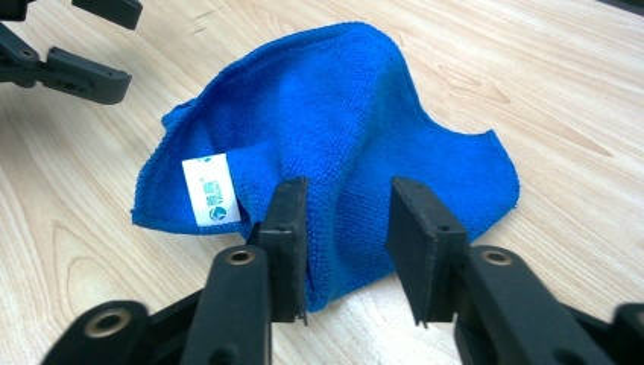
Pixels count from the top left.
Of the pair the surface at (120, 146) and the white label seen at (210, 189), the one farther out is the surface at (120, 146).
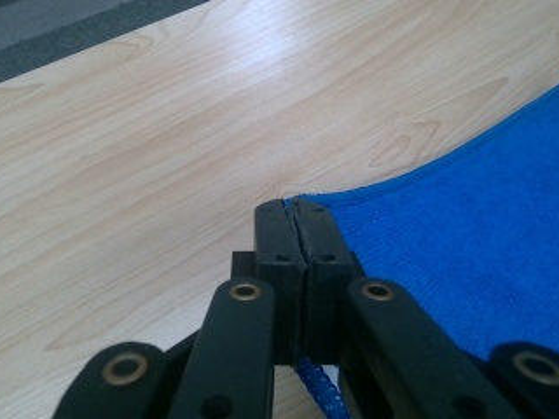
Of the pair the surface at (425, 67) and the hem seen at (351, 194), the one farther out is the surface at (425, 67).
